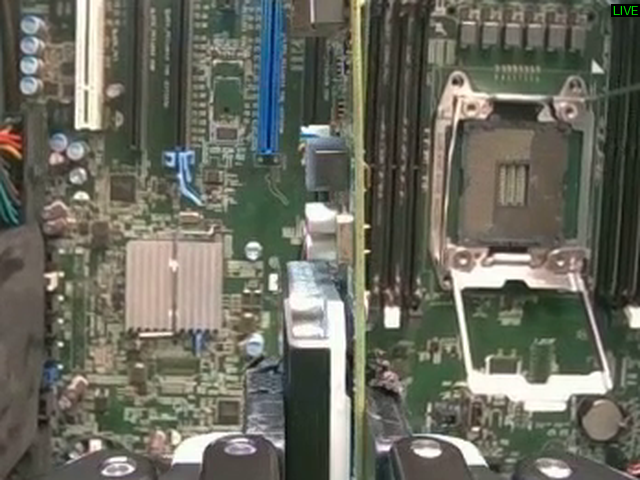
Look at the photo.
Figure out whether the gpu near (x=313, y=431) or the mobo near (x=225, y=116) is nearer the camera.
the gpu
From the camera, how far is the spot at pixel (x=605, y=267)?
about 354 mm
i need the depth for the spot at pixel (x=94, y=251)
about 337 mm
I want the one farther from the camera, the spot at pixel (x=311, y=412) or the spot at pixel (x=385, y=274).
the spot at pixel (x=385, y=274)
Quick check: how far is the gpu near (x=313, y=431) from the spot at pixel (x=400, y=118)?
about 229 mm
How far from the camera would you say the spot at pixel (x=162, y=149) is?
about 331 mm
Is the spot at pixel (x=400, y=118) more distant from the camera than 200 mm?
yes
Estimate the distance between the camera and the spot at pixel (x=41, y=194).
about 323 mm
